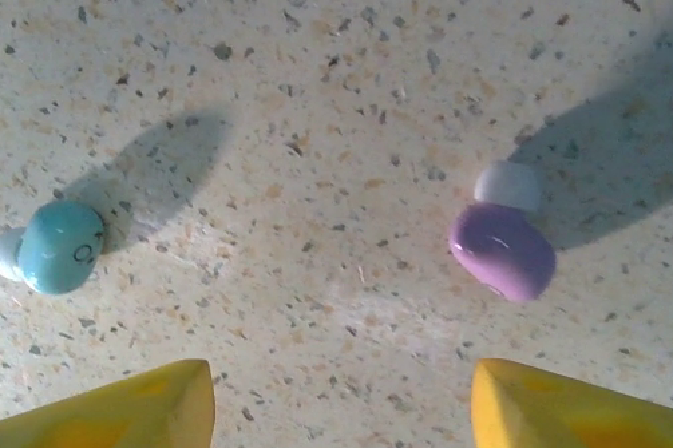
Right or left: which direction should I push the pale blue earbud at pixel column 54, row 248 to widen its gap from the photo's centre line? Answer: Left
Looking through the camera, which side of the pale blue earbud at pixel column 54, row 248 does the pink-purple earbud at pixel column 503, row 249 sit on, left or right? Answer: Right
